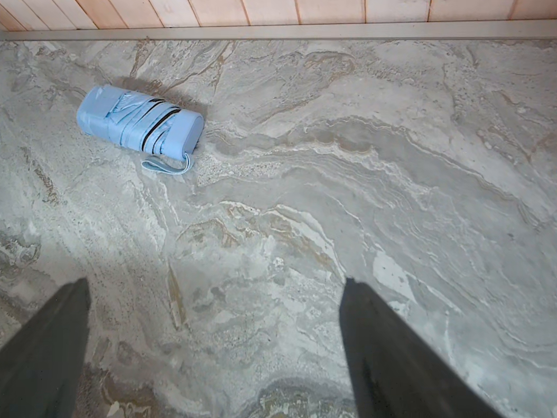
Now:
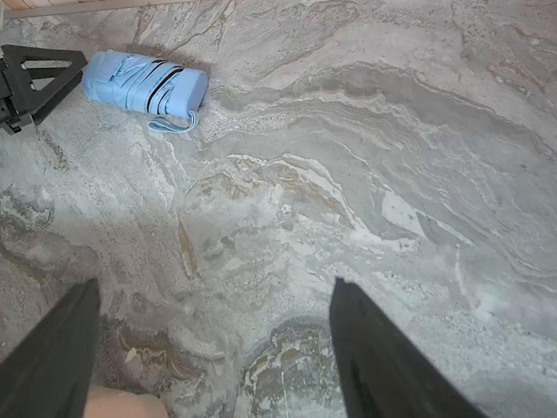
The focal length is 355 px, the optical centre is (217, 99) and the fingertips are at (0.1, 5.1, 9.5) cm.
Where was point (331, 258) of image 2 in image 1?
[321, 318]
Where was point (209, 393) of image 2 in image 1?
out of view
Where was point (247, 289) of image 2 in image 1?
[236, 345]
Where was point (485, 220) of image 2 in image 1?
[474, 288]
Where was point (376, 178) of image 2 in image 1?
[368, 236]
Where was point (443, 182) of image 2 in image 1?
[433, 245]
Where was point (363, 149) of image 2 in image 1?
[356, 205]
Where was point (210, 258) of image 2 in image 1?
[200, 309]
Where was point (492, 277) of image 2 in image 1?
[481, 348]
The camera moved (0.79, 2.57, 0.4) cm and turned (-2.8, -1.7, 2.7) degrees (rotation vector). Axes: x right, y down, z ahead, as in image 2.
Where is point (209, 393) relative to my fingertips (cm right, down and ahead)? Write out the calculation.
In image 1: out of view, so can't triangulate
Estimated depth ≈ 27.6 cm
Right of the camera ≈ -0.6 cm
Down from the camera ≈ 21.4 cm
From the fingertips = (right, down, depth) - fingertips = (-0.6, 21.4, 27.6) - (0.1, 5.1, 9.5) = (-0.7, 16.3, 18.1) cm
Between the fingers? no
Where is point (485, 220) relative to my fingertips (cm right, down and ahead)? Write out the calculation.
In image 1: (474, 288)
Lens distortion: small, but non-square pixels can throw off triangulation
Estimated depth ≈ 25.3 cm
Right of the camera ≈ 19.2 cm
Down from the camera ≈ 8.1 cm
From the fingertips = (right, down, depth) - fingertips = (19.2, 8.1, 25.3) - (0.1, 5.1, 9.5) = (19.1, 3.0, 15.8) cm
Between the fingers? no
